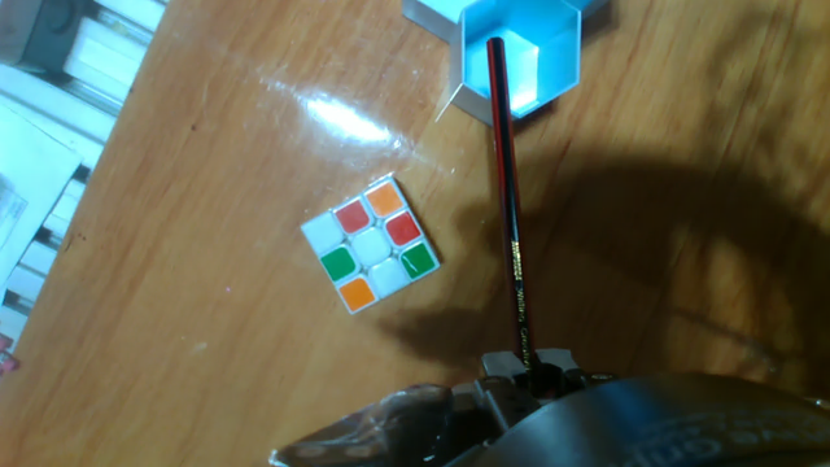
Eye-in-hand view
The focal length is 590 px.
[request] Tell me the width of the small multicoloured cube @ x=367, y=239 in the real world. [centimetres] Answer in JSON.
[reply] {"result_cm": 5.4}
